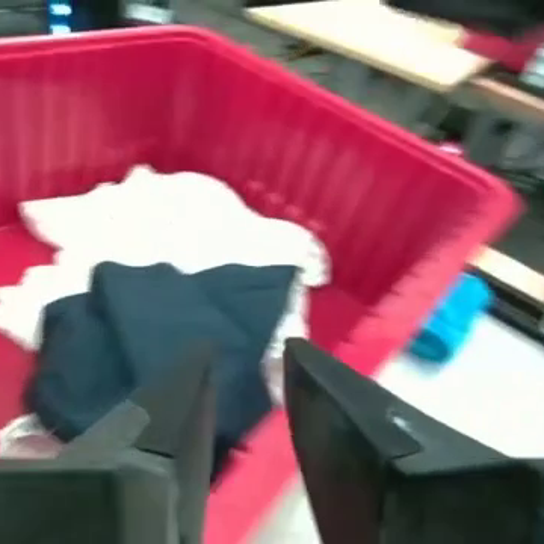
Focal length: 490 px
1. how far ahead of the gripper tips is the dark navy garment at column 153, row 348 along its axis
9.7 inches
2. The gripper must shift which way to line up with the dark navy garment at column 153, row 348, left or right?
left
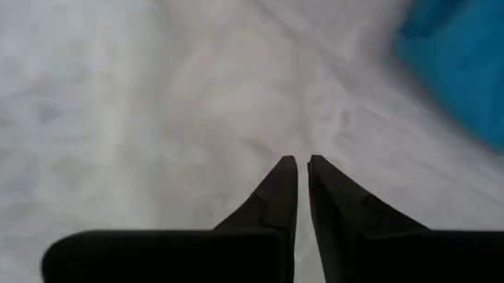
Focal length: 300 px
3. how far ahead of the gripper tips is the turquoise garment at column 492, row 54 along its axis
2.5 inches
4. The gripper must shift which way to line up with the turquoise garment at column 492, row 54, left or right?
right
